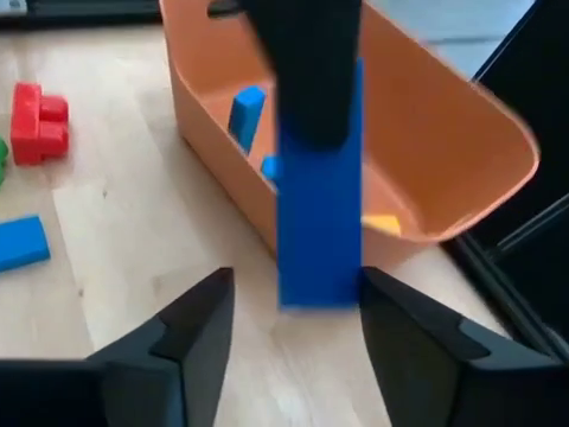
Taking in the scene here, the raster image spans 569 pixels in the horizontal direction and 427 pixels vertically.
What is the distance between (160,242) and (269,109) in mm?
194

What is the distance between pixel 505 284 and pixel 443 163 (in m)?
0.114

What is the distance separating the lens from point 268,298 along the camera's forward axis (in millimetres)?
286

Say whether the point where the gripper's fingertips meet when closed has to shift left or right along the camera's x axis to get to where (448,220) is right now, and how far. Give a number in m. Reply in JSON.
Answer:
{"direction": "right", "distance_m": 0.130}

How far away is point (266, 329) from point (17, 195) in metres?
0.211

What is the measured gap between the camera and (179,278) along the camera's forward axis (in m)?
0.276

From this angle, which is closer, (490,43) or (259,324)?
(259,324)

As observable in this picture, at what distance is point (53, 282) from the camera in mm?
248

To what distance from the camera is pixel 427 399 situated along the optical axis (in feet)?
0.233

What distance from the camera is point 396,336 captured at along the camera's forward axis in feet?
0.269

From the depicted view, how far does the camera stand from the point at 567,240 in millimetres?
1172

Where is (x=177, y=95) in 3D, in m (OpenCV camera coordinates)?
(-0.088, -0.096, 0.309)

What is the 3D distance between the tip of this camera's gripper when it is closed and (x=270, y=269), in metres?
0.193

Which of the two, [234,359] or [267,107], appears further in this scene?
[267,107]

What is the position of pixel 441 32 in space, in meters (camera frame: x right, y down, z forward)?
(0.989, -1.145, 2.492)

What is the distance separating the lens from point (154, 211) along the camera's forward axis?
0.987 ft

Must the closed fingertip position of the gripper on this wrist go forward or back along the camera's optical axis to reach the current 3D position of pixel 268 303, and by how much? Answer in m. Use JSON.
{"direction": "forward", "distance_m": 0.174}

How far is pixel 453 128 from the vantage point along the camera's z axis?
1.068 ft

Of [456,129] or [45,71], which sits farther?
[45,71]

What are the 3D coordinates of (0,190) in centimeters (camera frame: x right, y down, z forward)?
(-21.4, -1.7, 27.4)

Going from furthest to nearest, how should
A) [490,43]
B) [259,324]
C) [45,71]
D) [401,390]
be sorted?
[490,43]
[45,71]
[259,324]
[401,390]

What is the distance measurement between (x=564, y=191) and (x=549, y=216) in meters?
0.086

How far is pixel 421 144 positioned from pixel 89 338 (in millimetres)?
306

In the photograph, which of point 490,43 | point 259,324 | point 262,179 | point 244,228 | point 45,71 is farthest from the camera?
point 490,43

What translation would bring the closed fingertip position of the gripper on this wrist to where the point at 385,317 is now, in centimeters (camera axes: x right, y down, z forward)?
(1.9, 0.4, -2.3)

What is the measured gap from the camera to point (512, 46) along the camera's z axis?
3.982ft

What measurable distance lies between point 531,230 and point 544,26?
0.596m
